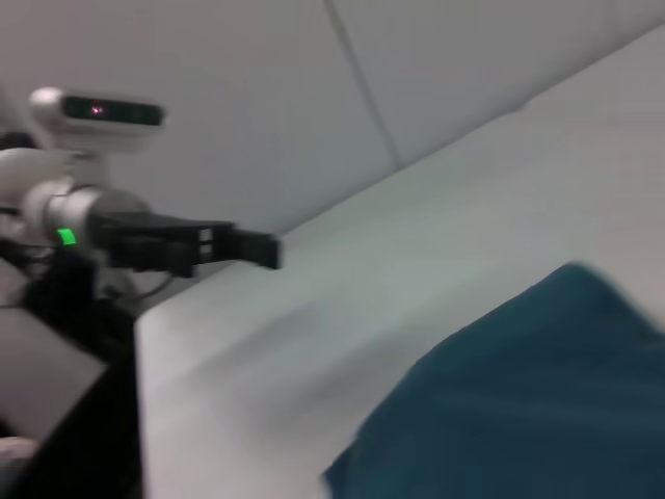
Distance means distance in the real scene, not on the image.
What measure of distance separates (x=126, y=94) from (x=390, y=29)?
351mm

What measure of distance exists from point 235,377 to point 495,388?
0.260 meters

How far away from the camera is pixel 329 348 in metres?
0.538

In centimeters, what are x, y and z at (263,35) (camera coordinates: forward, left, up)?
(80.6, 9.6, 27.6)

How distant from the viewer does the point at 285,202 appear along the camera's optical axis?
0.859m

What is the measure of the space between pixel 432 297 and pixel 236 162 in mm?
399

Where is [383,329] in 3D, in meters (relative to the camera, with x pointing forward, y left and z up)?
(0.527, -0.038, -0.064)

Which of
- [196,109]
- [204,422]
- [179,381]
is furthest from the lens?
[196,109]

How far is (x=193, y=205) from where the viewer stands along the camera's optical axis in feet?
2.726

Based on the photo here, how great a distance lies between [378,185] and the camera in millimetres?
859

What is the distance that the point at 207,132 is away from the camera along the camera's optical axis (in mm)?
813

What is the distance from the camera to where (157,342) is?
72.6 centimetres

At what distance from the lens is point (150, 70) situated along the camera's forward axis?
780 millimetres

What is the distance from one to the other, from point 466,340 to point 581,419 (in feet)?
0.387

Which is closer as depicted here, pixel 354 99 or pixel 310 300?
pixel 310 300

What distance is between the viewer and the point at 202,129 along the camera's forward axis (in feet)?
2.660

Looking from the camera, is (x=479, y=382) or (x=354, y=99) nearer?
(x=479, y=382)

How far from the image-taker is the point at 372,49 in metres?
0.844

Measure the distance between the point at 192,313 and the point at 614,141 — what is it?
503mm

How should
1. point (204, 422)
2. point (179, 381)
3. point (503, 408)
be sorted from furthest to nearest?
point (179, 381), point (204, 422), point (503, 408)

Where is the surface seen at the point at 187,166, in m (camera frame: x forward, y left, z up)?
(0.816, 0.195, 0.111)

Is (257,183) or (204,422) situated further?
(257,183)

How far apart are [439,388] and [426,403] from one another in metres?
0.014
